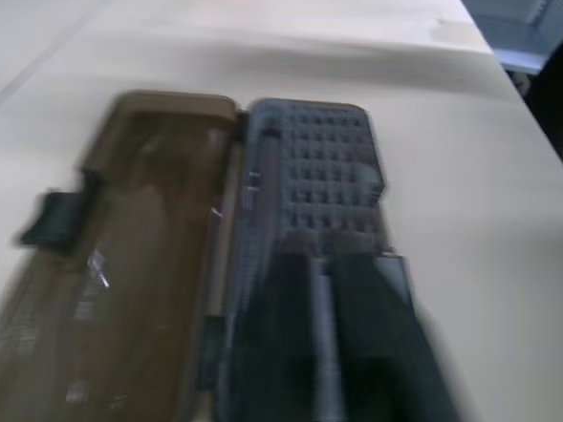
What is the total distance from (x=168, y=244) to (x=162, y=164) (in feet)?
0.19

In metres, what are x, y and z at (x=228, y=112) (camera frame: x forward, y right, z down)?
(0.248, -0.035, -0.065)

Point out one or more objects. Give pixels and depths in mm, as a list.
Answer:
- lid [155,247]: 178 mm
- case [308,161]: 210 mm

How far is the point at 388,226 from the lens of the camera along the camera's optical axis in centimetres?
20.7

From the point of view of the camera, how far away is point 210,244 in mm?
182

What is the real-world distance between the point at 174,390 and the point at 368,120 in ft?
0.61

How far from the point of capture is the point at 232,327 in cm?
15.2

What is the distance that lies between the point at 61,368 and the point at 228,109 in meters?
0.17

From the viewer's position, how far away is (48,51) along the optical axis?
1.000 ft

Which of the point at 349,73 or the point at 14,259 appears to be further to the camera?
the point at 349,73

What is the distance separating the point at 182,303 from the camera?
161 millimetres

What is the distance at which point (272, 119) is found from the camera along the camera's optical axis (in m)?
0.23

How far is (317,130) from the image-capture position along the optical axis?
22.9 cm

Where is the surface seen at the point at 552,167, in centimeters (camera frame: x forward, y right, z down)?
(26.0, 18.9, -3.0)

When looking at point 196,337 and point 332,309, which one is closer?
point 332,309

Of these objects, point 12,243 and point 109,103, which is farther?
point 109,103

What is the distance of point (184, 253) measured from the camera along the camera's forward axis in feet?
0.58

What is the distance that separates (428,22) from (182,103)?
12.12 inches
